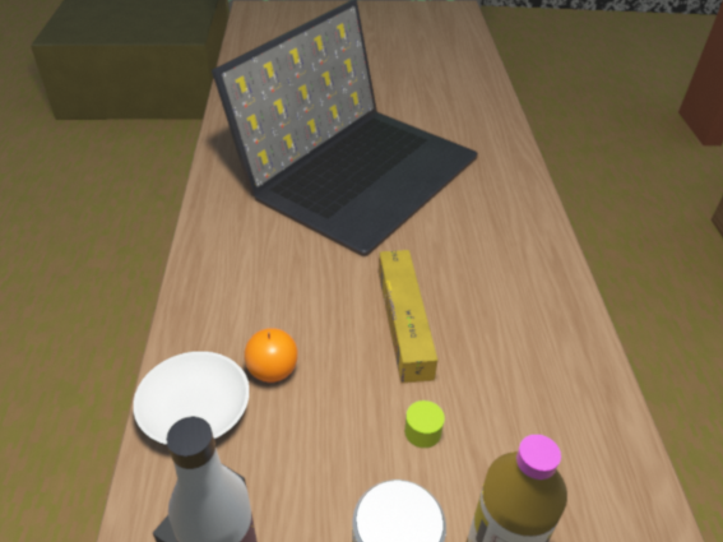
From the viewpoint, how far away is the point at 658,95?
8.709 feet

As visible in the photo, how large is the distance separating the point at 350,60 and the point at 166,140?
4.721ft

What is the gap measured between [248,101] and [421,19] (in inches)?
27.51

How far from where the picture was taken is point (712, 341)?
172.1 centimetres

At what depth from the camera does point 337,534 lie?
622 millimetres

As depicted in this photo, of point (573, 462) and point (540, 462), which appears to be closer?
point (540, 462)

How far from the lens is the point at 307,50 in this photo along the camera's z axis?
99.7 centimetres

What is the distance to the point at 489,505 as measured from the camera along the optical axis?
0.529 meters

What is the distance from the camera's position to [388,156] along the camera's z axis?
1059 mm

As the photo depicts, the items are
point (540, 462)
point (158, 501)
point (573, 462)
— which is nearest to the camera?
point (540, 462)

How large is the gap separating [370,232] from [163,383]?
35.1 centimetres

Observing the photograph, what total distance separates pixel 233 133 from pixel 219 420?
417mm

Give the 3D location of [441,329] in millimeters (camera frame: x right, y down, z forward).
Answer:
(98, 72, 812)

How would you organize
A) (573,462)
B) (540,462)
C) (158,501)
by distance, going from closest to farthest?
(540,462) → (158,501) → (573,462)

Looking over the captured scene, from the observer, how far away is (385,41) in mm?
1392

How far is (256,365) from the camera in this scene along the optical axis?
2.345 feet

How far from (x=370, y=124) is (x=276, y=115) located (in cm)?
20.9

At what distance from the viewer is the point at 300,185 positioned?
99.8 cm

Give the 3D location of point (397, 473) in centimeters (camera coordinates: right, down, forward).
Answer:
(3.6, 20.5, 67.0)

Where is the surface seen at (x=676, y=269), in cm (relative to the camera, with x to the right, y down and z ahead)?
(90.3, -0.4, 191.4)

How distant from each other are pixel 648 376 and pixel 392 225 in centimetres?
101.2

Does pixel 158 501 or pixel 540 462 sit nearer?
pixel 540 462
